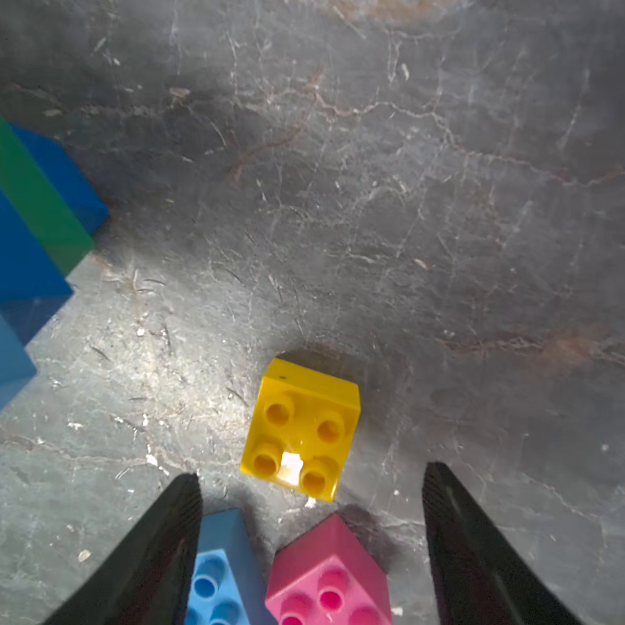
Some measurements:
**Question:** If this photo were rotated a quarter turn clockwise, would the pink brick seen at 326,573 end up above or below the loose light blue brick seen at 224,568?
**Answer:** below

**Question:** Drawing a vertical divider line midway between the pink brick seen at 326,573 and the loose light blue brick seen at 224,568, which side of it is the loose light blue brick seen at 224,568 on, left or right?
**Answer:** left

